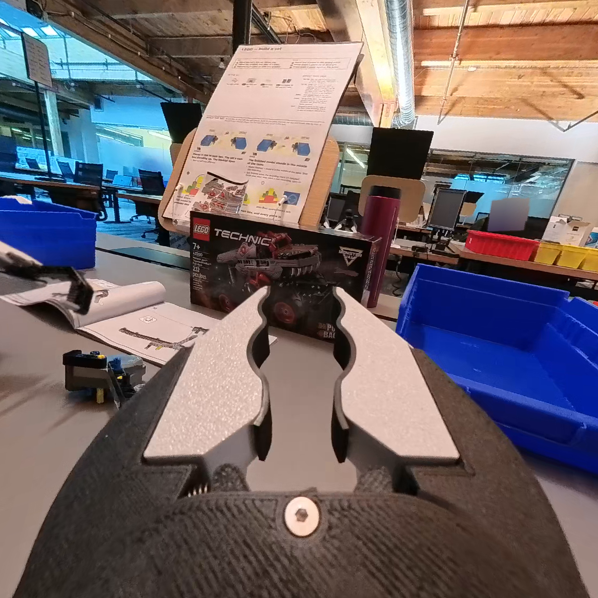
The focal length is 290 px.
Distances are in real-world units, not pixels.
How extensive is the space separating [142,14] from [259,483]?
671.3 centimetres

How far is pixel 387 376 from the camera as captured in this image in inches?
3.20

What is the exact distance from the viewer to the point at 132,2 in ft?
15.131

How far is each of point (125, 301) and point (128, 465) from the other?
0.376 meters

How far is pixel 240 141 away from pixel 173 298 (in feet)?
1.098

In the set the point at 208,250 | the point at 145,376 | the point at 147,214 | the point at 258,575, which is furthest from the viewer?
the point at 147,214

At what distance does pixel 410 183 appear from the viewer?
157.6 cm

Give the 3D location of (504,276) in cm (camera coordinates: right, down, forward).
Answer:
(114.0, -11.5, 160.2)

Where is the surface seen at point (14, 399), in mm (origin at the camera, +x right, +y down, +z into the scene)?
(-221, 79, 223)

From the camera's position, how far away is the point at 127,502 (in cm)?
5.3

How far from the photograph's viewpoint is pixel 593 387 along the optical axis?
288 millimetres

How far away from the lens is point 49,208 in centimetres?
60.7

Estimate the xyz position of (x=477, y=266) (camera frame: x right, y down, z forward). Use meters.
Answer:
(1.012, -0.175, 1.637)

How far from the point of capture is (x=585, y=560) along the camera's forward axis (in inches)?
6.24

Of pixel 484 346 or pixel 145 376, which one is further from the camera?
pixel 484 346

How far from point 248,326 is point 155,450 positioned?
0.048m

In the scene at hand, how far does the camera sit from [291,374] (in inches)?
12.00

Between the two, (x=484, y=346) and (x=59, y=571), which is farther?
(x=484, y=346)

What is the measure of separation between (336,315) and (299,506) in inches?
3.22

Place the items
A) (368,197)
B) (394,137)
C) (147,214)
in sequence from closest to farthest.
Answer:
(368,197) < (394,137) < (147,214)

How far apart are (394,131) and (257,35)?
212.36 inches

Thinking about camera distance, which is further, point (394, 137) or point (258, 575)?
point (394, 137)

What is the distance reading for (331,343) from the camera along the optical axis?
38.9cm
